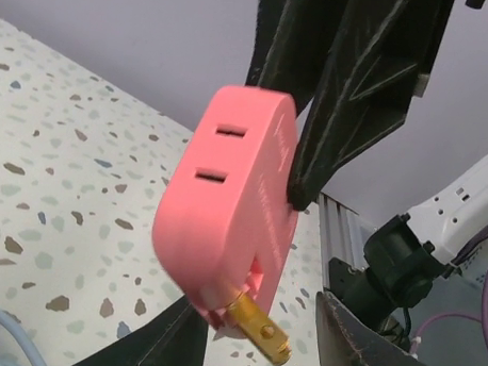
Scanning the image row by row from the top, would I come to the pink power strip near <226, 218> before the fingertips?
yes
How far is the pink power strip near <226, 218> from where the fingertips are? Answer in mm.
70 mm
